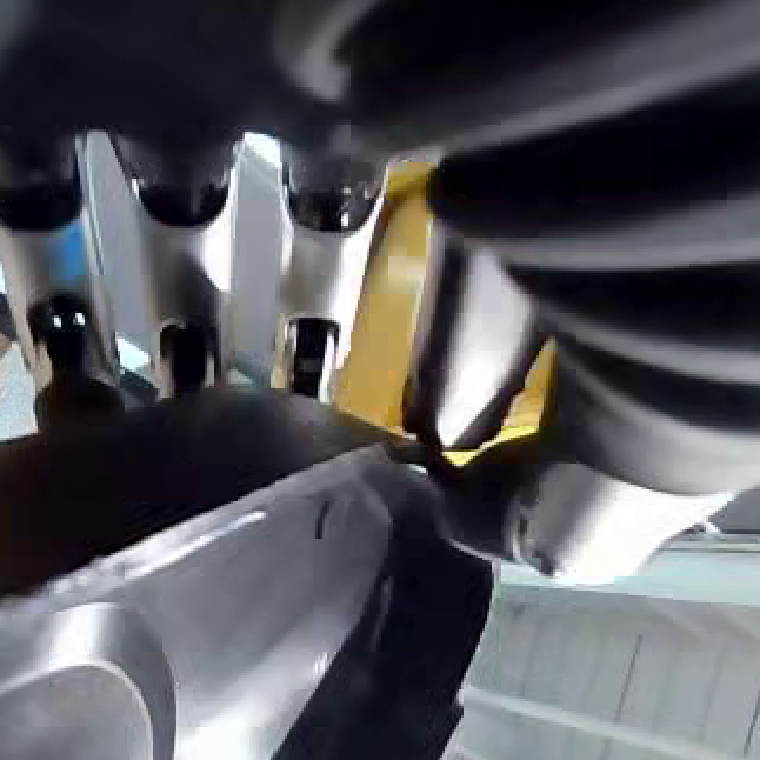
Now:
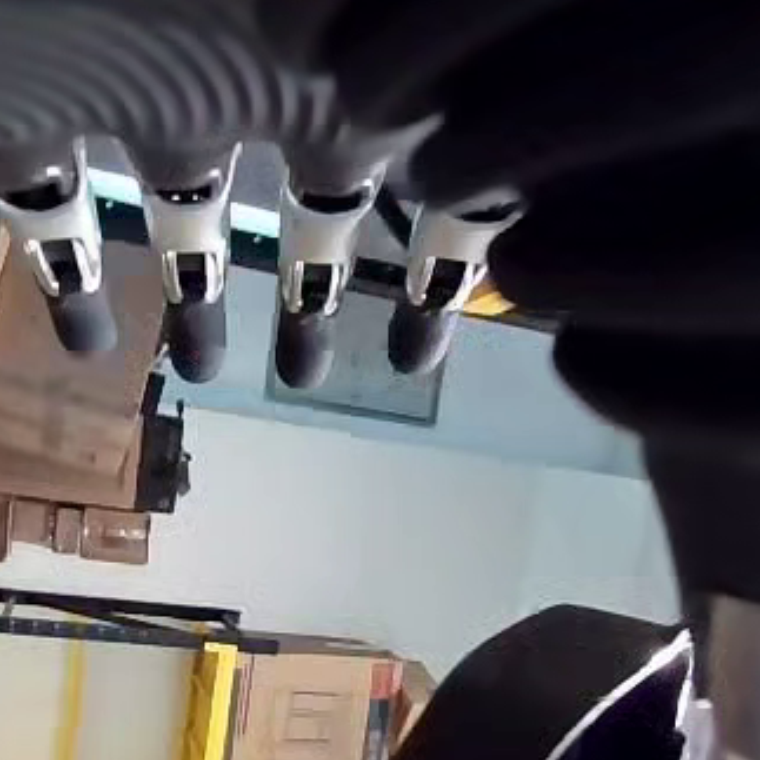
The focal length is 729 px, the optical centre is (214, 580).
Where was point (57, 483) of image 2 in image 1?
out of view
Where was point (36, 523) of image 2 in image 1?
out of view
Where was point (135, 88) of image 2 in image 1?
on the gripper
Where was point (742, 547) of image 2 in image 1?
moved
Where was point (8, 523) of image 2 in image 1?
out of view
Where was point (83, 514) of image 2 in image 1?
out of view
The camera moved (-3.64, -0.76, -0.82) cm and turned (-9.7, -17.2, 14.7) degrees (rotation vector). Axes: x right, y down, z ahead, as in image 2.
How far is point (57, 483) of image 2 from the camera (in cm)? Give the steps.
Same point in image 1: out of view, so can't triangulate
Depth by eye ≈ 174.8 cm
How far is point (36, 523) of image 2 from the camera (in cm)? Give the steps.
Same point in image 1: out of view, so can't triangulate
Depth by eye ≈ 183.8 cm
